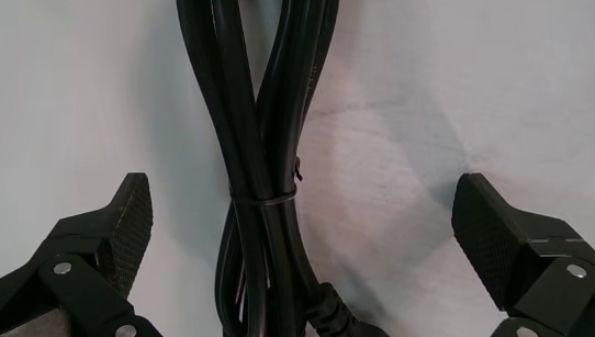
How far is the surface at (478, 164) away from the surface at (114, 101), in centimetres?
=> 13.3
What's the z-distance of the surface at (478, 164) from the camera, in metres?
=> 0.151
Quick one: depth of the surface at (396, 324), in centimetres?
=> 18.7
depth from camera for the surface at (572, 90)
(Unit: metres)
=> 0.135
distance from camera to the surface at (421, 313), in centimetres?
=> 18.2
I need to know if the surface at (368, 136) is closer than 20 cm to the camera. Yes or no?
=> Yes
